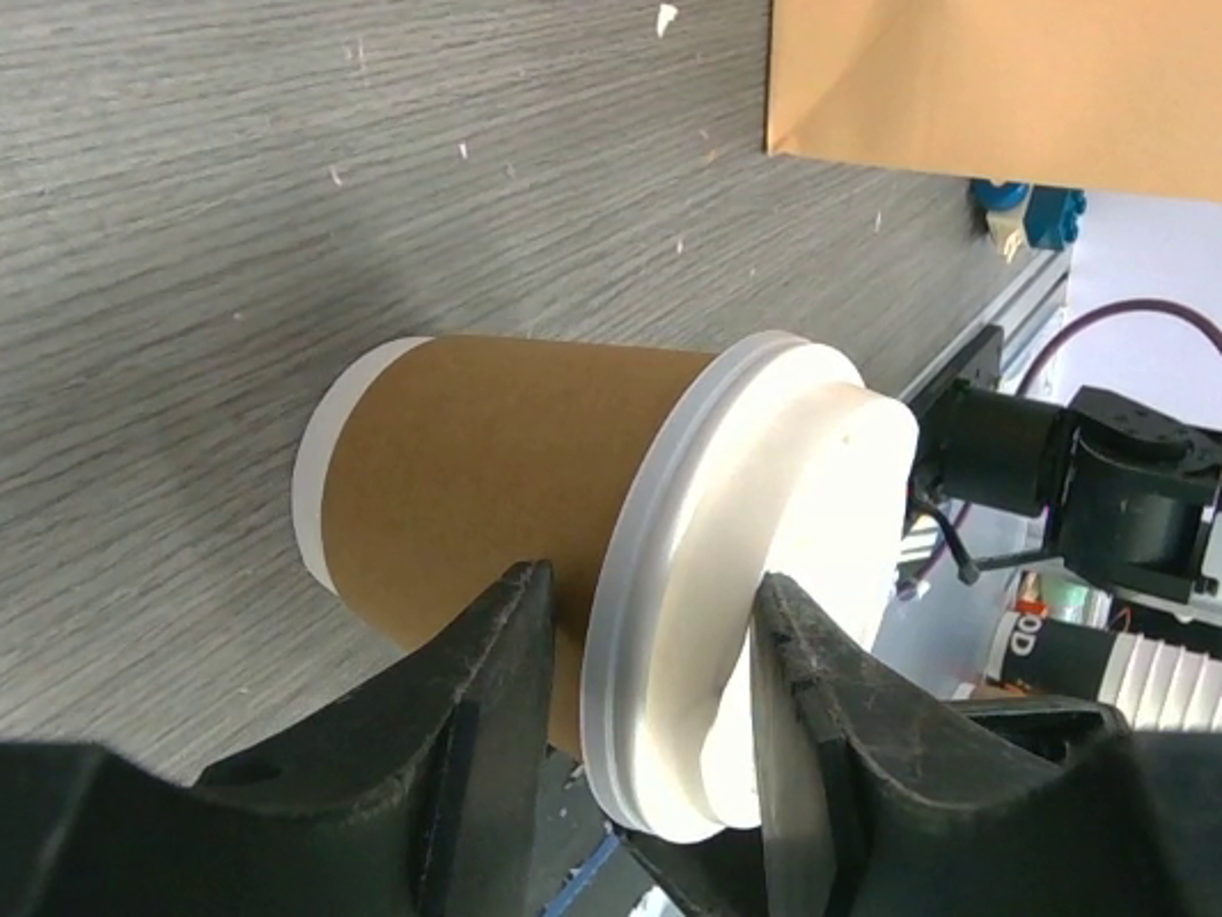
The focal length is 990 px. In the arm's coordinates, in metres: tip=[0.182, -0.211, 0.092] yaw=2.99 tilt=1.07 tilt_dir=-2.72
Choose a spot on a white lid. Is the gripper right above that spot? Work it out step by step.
White lid: pixel (764, 494)
Spot straight below the gripper: (453, 522)
Gap right in the picture ≈ 0.011 m
Gap up in the picture ≈ 0.014 m
Picture right, in the arm's axes = (cos(yaw), sin(yaw)) = (cos(2.99), sin(2.99)) = (-0.989, 0.151)
Picture up, in the arm's axes = (-sin(yaw), cos(yaw)) = (-0.151, -0.989)
Move = gap right × picture right + gap up × picture up = 0.011 × (-0.989, 0.151) + 0.014 × (-0.151, -0.989) = (-0.013, -0.012) m
New position = tip + move = (0.182, -0.211) + (-0.013, -0.012) = (0.169, -0.223) m
Distance to move = √((-0.013)² + (-0.012)²) = 0.018 m
Lined up (within 0.02 m)? 0.018 < 0.02, so yes
